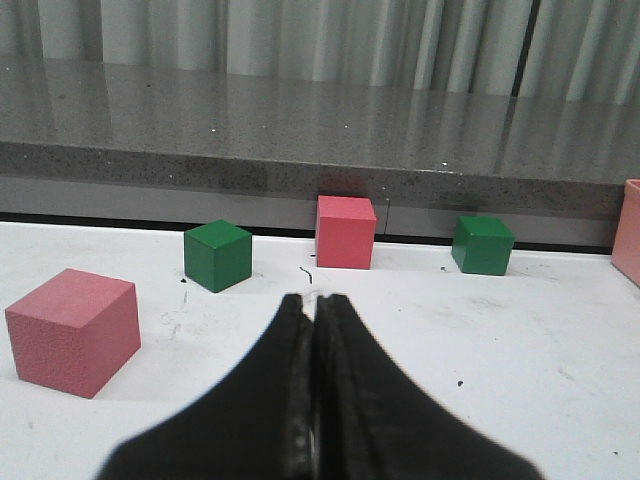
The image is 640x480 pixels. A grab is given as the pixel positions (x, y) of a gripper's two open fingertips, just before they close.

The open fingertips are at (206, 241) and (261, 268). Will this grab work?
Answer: Yes

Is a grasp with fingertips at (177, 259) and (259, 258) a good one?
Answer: Yes

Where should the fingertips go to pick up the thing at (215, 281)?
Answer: [[171, 260], [264, 260]]

